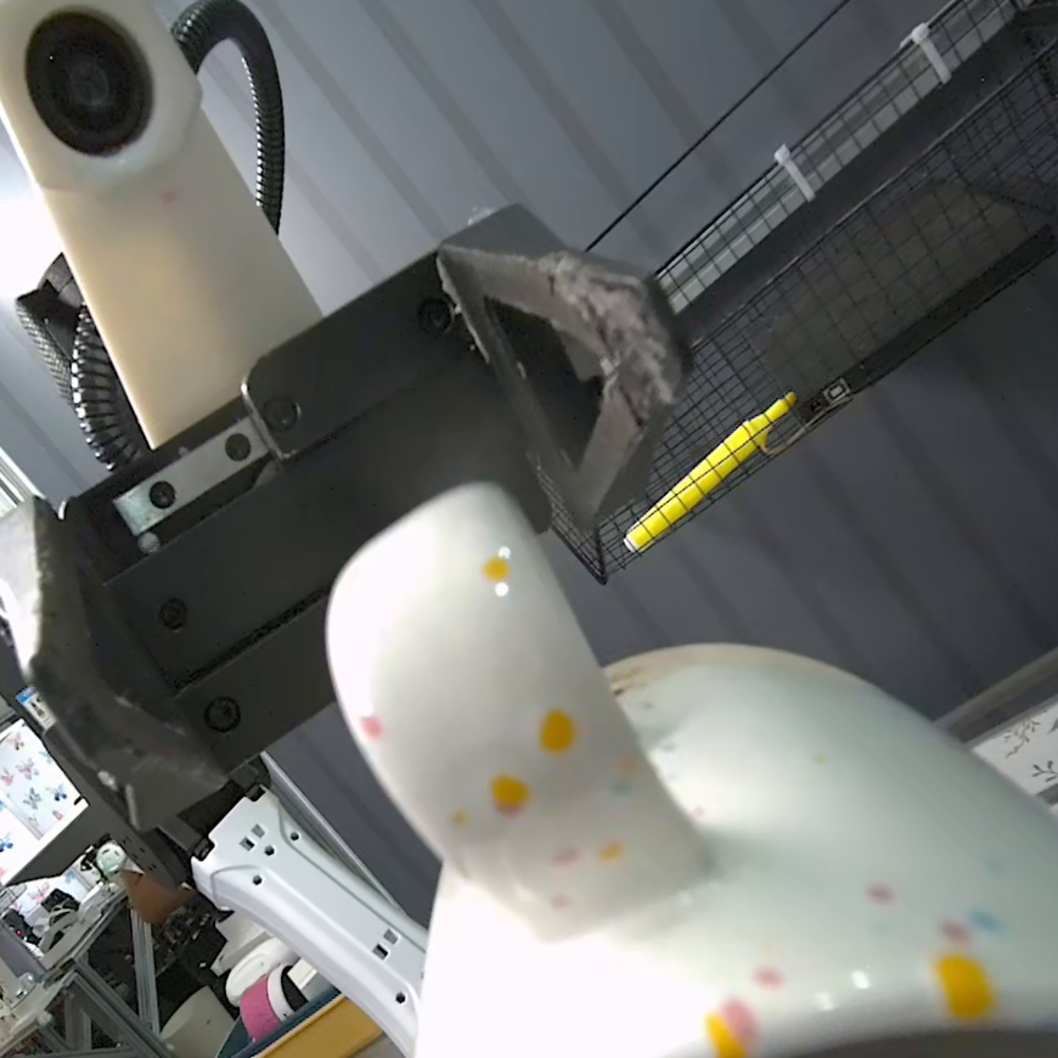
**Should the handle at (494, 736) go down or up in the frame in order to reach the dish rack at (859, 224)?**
Up.

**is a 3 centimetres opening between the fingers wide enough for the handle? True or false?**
True.

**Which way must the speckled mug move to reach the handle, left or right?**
Left.

